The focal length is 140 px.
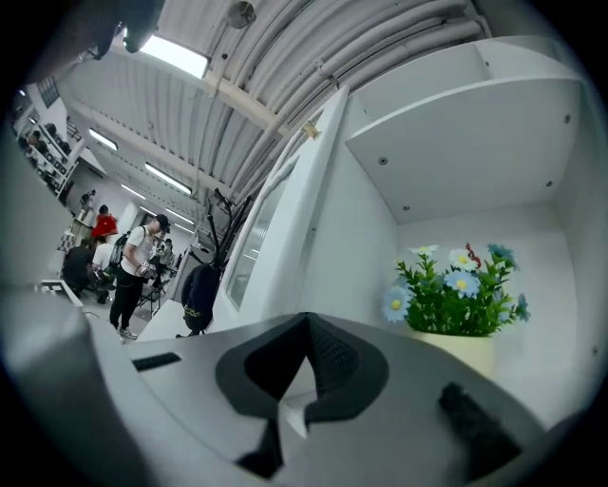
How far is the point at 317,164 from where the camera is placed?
0.144 m

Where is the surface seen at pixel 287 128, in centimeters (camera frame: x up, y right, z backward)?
(100.3, -16.5, -107.5)

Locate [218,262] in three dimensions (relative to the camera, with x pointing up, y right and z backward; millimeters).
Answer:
(-91, -395, -590)

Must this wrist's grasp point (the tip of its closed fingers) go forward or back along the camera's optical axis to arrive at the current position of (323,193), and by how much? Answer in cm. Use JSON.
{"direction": "forward", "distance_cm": 3.7}

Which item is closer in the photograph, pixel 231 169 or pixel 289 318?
pixel 289 318

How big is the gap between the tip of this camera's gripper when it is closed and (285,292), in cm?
1.7

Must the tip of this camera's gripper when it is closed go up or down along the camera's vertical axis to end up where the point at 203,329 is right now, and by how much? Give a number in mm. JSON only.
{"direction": "down", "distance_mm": 338}

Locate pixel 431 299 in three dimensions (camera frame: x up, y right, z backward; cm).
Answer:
(-6.4, 14.1, -12.4)

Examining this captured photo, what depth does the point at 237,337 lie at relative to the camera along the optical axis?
66 mm

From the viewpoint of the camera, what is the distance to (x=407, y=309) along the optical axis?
0.113 meters

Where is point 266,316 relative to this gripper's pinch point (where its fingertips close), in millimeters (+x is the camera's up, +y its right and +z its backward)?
(-8, -25, -1)

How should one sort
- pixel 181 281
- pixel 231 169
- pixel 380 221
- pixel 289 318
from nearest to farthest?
1. pixel 289 318
2. pixel 380 221
3. pixel 181 281
4. pixel 231 169

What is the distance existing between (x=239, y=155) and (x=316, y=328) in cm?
251.7

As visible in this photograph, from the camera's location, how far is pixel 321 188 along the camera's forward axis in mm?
142

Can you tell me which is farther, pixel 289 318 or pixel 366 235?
pixel 366 235

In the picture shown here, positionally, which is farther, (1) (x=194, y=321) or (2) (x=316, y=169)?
(1) (x=194, y=321)

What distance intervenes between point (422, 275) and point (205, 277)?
0.661m

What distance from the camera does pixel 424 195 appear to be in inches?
8.60

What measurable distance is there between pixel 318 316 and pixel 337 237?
81 mm

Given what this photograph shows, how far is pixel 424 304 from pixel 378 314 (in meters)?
0.074

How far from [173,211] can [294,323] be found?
19.232 feet

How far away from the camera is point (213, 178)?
8.265 feet

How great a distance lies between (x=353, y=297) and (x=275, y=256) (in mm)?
100

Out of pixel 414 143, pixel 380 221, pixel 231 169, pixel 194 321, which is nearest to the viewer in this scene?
pixel 414 143

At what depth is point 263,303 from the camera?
112mm

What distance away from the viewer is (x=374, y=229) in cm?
21.2

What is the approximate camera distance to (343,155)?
180 mm
